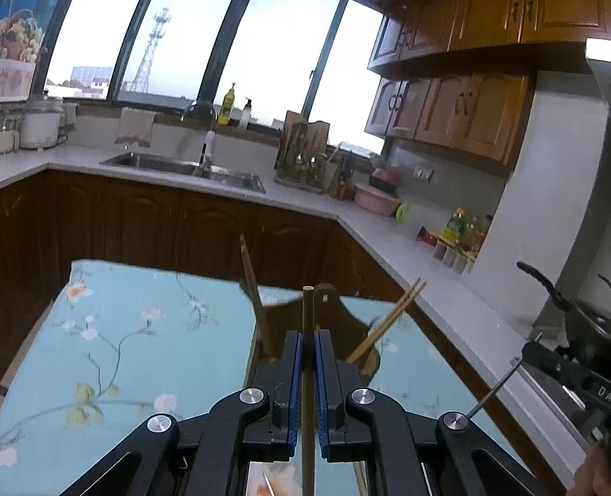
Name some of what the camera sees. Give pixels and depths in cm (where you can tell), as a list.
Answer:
- wooden utensil holder (325, 306): 35.8 cm
- teal floral tablecloth (125, 332): 40.0 cm
- wok (597, 327)
- wooden chopstick (307, 430)
- sink (183, 168)

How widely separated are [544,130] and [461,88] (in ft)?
1.531

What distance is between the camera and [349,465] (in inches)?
12.17

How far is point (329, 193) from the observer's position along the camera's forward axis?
1807 mm

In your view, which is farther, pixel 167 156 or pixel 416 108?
pixel 167 156

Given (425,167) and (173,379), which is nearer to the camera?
(173,379)

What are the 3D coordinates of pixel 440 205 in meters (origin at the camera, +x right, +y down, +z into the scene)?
(0.733, -0.236, 1.518)

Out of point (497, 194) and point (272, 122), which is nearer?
point (497, 194)

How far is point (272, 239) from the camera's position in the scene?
1381 mm

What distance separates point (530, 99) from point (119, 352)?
132.8cm

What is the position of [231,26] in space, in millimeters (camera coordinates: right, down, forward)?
(-474, -1446, 1524)

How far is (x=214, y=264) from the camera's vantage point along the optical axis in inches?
53.43

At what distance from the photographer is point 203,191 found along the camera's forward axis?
1.218m

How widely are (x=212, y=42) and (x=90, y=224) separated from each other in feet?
4.422

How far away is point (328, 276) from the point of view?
139.6 centimetres

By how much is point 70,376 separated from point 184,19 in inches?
81.98

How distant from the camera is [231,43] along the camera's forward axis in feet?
5.156

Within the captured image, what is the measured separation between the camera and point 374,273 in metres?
1.029
